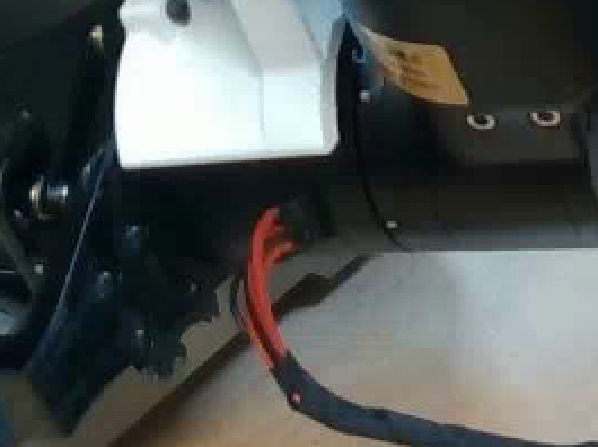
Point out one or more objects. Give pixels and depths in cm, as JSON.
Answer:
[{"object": "wooden table", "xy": [542, 339], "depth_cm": 48.6}]

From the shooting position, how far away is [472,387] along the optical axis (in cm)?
47.0

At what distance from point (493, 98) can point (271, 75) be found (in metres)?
0.05

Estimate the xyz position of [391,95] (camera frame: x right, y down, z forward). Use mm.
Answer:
(18, -25, 263)

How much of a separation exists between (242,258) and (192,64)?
1.79 inches

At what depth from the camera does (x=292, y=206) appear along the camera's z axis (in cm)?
27.9

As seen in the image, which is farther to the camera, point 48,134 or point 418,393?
point 418,393

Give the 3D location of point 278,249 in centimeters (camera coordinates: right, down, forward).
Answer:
(-0.4, 0.5, 28.2)

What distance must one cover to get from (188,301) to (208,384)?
166 millimetres

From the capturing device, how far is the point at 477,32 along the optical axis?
21.7cm

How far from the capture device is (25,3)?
0.48 meters

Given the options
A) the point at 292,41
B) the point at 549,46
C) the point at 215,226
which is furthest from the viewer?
the point at 215,226

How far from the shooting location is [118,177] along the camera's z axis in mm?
281

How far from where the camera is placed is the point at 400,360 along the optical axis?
476mm

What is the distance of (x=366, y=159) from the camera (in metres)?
0.27

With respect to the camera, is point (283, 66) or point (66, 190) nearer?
point (283, 66)

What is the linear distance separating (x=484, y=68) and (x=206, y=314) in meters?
0.11

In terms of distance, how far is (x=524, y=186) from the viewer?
0.26 m
